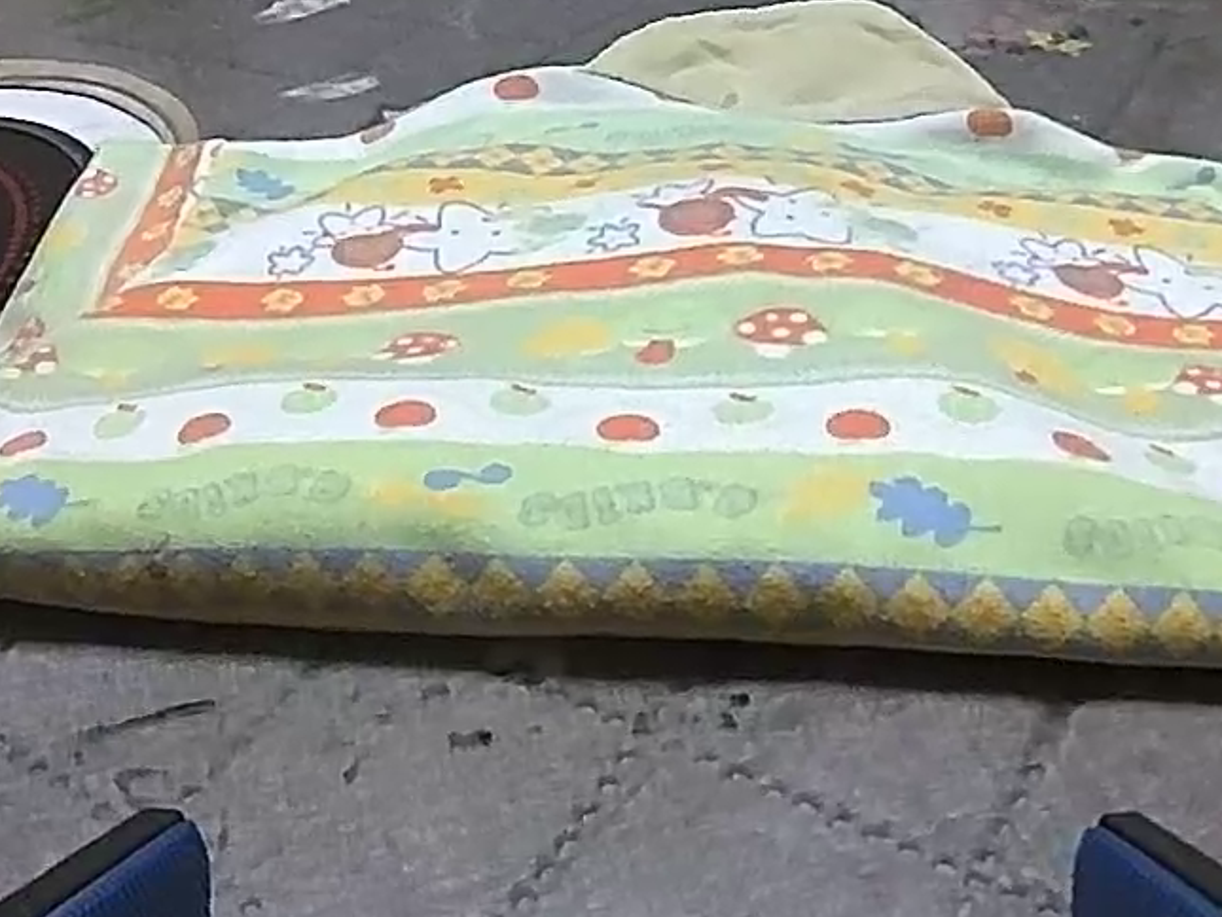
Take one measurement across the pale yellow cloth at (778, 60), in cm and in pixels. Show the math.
True size ≈ 9.8 cm
Edges: (592, 60), (967, 60)
Size in pixels = 967 - 592 = 375 px
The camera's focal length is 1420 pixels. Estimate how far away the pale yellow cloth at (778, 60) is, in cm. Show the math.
Depth = focal length * true size / size in pixels = 1420 * 9.8 / 375 = 37.1 cm
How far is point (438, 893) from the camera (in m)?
0.183
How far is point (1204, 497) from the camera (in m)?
0.211
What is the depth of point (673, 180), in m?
0.279
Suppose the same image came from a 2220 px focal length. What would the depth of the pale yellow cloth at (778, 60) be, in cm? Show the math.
Depth = focal length * true size / size in pixels = 2220 * 9.8 / 375 = 58.0 cm
